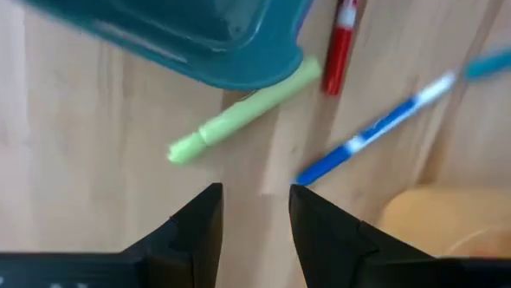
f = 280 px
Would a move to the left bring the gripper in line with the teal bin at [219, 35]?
Yes
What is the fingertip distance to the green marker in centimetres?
9.4 centimetres
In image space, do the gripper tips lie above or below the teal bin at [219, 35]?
Below
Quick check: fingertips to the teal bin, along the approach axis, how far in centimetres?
10.3 centimetres
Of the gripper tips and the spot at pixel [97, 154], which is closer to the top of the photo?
The spot at pixel [97, 154]
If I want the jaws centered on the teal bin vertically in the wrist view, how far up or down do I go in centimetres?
Up 6.3 centimetres
